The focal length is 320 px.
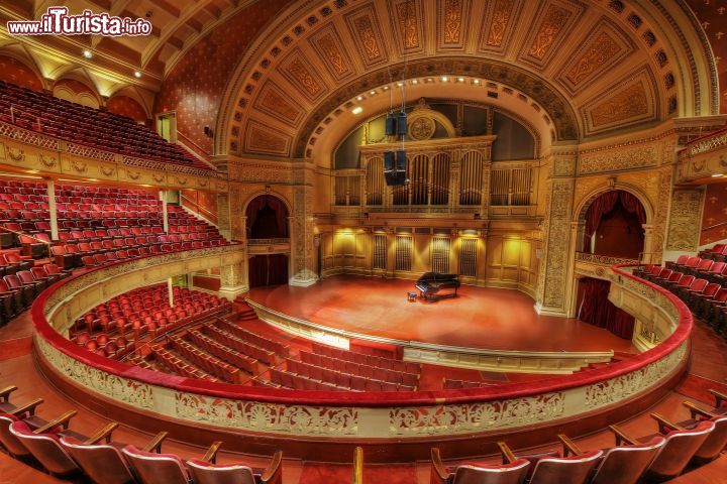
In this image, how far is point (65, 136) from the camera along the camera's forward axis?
871 cm

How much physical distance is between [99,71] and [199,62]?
3.75 metres

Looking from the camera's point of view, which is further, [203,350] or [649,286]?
[203,350]

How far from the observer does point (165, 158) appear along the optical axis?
10992mm

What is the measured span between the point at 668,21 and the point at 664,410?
8.70m

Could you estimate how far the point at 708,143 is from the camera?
6359 millimetres

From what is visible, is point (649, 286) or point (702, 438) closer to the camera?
point (702, 438)

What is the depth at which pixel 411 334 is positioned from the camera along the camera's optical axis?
8836mm

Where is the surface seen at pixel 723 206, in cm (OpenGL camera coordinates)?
(790, 79, -702)

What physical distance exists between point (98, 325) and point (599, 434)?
10.5m

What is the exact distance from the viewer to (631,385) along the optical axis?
9.61 feet

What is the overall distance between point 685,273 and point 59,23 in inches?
690

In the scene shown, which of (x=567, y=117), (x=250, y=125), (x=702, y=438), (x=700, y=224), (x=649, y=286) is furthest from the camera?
(x=250, y=125)

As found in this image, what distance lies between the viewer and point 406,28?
33.4 feet

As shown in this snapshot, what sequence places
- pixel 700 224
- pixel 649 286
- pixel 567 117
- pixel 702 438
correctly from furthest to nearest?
1. pixel 567 117
2. pixel 700 224
3. pixel 649 286
4. pixel 702 438

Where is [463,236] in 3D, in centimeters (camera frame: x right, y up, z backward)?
(444, 25, -1414)

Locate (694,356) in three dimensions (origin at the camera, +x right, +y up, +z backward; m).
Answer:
(4.29, -1.49, -4.15)

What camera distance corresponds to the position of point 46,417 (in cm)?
278

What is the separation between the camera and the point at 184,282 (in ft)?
45.4

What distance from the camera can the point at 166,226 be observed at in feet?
36.1

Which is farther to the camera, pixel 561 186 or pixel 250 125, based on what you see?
pixel 250 125

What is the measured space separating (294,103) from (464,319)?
10535mm

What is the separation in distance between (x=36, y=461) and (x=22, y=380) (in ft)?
5.57
